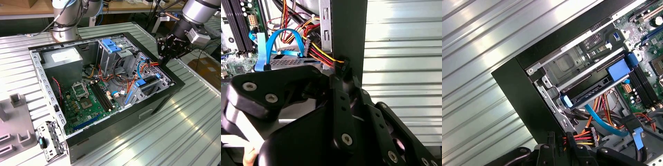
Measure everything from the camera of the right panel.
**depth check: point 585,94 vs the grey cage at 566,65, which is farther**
grey cage at 566,65

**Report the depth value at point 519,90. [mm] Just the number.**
165

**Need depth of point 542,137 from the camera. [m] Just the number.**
0.170

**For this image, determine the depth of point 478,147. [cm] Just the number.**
34.2

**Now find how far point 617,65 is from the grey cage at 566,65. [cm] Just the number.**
16.4

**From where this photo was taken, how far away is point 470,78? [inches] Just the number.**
13.2

